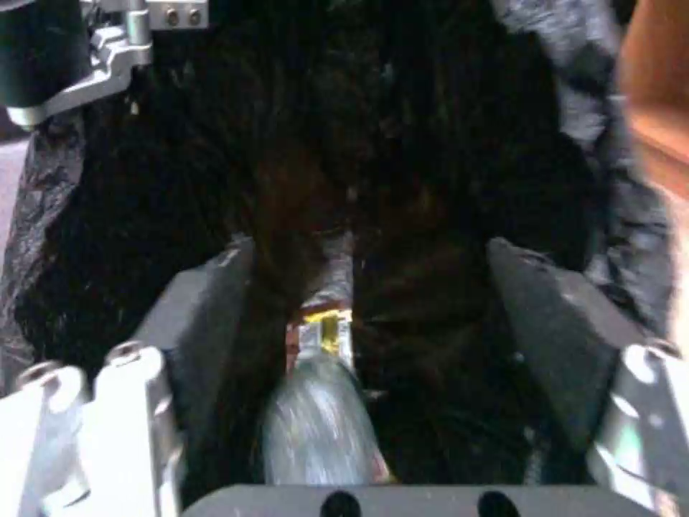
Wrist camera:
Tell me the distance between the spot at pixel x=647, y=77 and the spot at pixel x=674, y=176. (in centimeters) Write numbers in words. twenty-one centimetres
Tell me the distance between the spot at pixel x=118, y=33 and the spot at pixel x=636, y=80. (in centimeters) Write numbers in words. one hundred ten centimetres
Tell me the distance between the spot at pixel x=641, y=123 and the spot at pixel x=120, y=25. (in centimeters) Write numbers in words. one hundred seven centimetres
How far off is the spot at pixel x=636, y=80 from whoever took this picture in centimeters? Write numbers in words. eighty-four centimetres
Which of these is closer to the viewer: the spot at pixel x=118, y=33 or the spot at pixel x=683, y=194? the spot at pixel x=118, y=33
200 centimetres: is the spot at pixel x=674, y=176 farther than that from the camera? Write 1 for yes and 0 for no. 0
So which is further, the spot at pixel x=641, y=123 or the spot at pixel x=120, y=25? the spot at pixel x=641, y=123
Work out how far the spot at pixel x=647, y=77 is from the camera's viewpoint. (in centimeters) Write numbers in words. eighty-five centimetres
